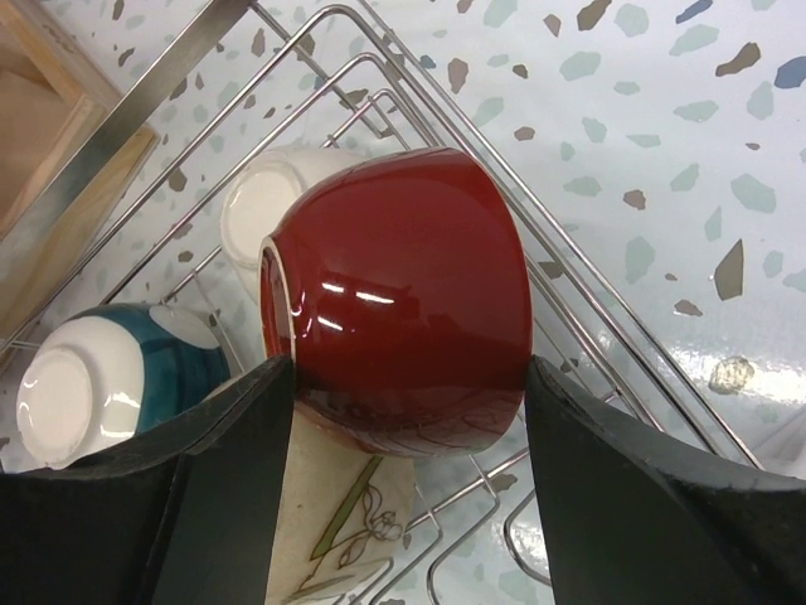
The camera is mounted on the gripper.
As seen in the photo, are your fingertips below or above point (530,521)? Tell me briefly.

In the photo, the fingertips are above point (530,521).

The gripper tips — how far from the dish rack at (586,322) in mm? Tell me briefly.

122 millimeters from the fingertips.

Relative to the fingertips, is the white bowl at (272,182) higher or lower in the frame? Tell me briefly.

The white bowl at (272,182) is higher in the frame.

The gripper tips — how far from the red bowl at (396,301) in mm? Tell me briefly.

30 millimeters from the fingertips.

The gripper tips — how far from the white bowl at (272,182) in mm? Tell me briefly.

133 millimeters from the fingertips.

